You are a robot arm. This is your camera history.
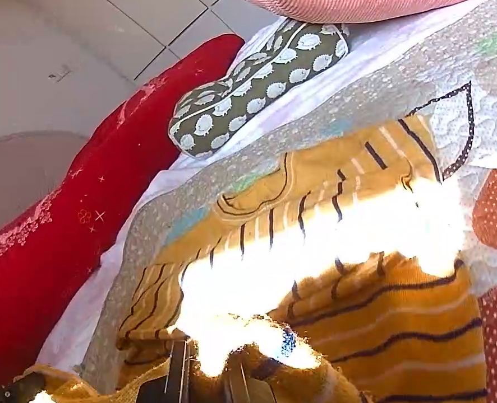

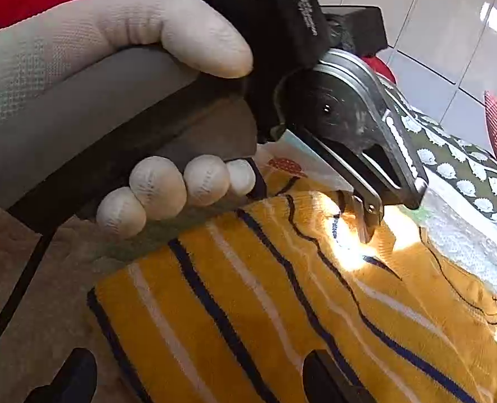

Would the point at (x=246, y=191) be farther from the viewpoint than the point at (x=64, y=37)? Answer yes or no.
Yes.
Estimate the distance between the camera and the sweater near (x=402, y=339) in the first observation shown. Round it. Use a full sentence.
The estimated depth of the sweater near (x=402, y=339) in the first observation shown from the camera is 0.19 m.
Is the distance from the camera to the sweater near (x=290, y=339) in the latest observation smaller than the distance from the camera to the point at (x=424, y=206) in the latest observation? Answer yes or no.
Yes.
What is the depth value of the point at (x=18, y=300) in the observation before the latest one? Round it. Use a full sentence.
In camera coordinates, the point at (x=18, y=300) in the observation before the latest one has a depth of 0.64 m.
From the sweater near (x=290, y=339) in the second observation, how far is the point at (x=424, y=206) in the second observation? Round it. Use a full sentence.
The Euclidean distance from the sweater near (x=290, y=339) in the second observation to the point at (x=424, y=206) in the second observation measures 0.35 m.
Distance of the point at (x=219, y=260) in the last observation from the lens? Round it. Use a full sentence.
The point at (x=219, y=260) in the last observation lies at roughly 0.15 m from the camera.
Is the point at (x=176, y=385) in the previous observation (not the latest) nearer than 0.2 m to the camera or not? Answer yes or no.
Yes.
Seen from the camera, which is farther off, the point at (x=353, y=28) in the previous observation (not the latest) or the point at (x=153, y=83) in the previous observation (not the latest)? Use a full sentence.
Measured from the camera, the farther of the point at (x=353, y=28) in the previous observation (not the latest) and the point at (x=153, y=83) in the previous observation (not the latest) is the point at (x=153, y=83) in the previous observation (not the latest).
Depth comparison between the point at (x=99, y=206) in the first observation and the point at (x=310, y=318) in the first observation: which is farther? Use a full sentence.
Comparing how far the point at (x=99, y=206) in the first observation and the point at (x=310, y=318) in the first observation are from the camera, the farther is the point at (x=99, y=206) in the first observation.
